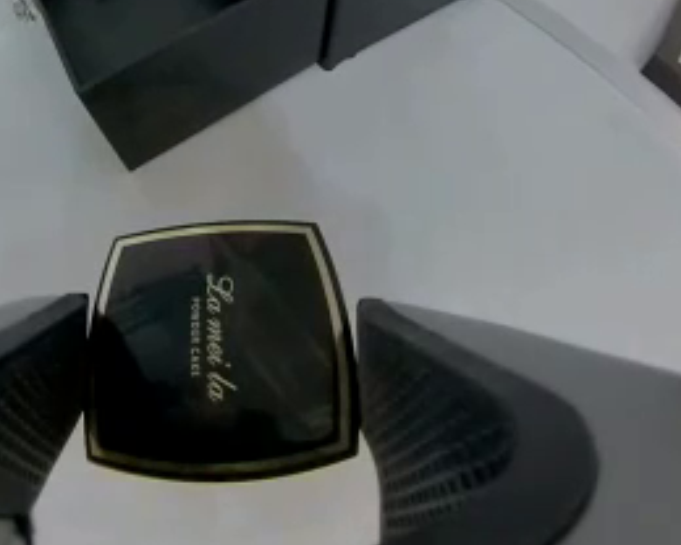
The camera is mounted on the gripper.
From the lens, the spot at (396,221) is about 16.8 cm away.
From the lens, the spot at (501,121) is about 18.9 cm away.
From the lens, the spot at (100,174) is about 15.1 cm away.
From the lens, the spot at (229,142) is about 16.5 cm away.
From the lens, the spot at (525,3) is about 21.7 cm away.
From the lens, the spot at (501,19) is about 21.5 cm away.
